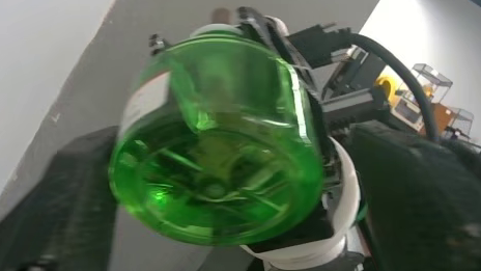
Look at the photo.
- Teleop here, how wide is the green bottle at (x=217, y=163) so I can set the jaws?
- 4.9 centimeters
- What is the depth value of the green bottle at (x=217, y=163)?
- 8.3 centimeters
